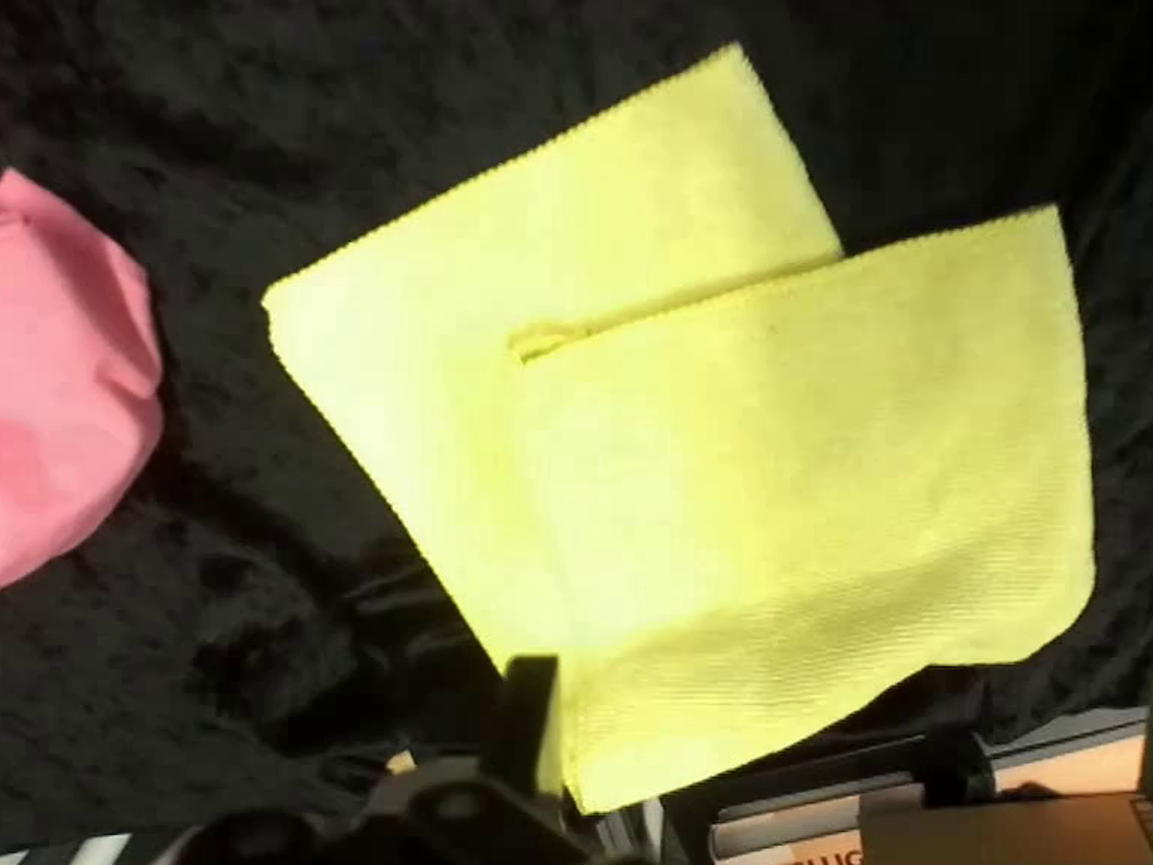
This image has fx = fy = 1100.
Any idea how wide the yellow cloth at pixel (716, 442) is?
The yellow cloth at pixel (716, 442): about 8.0 inches.

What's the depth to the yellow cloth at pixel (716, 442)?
Close to 12.4 inches.

